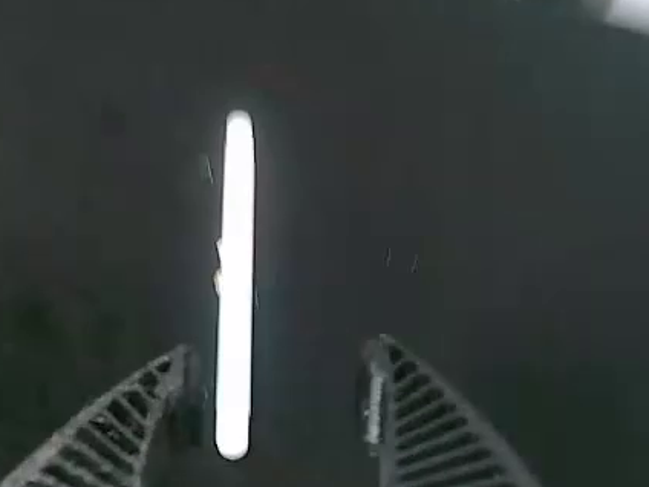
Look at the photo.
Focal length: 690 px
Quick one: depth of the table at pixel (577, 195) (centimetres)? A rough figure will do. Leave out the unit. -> 33
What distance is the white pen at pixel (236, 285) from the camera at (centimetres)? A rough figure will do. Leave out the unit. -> 28
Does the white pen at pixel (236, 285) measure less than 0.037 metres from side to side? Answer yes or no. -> yes
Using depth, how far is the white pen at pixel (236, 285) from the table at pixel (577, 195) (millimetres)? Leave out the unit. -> 172
